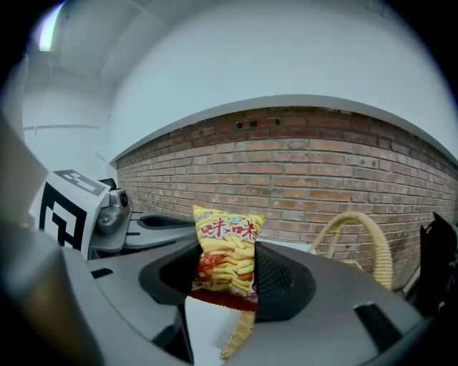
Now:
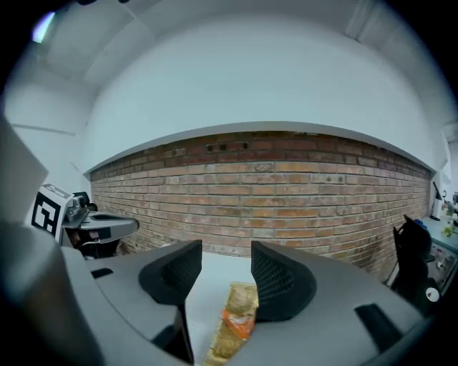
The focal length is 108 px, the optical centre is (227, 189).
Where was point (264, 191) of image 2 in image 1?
[297, 170]
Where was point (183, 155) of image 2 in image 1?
[211, 134]
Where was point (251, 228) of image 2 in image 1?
[281, 209]
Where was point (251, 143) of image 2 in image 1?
[284, 119]
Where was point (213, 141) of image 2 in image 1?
[243, 117]
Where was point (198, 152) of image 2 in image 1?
[227, 130]
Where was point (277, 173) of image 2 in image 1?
[311, 151]
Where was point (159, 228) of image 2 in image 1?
[186, 208]
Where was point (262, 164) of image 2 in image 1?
[295, 141]
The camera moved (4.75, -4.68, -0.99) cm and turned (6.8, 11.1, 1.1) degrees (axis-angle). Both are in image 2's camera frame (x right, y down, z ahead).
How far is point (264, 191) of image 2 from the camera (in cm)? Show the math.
Match in image 1: (297, 170)
Lens distortion: too large to triangulate
Estimated depth ≈ 53.1 cm
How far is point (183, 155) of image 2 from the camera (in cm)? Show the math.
Match in image 1: (211, 134)
Lens distortion: small
Without the rotation = (211, 134) rotated by (-6.8, -11.1, -1.1) degrees = (189, 148)
Disparity in y = 148 - 155 = -7 px, too small to triangulate
Estimated depth ≈ 61.5 cm
